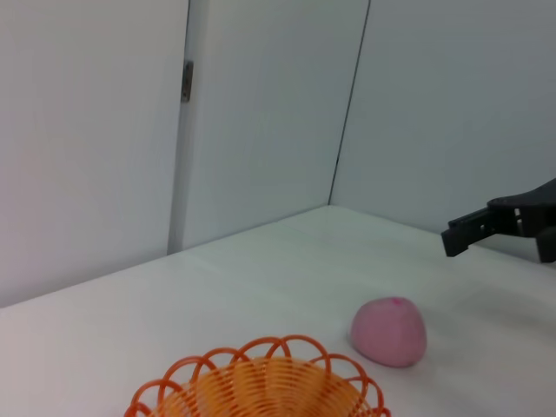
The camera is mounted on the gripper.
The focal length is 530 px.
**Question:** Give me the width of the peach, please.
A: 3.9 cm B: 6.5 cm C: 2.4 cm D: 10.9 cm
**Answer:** B

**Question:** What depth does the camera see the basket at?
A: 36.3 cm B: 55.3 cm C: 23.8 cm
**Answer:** A

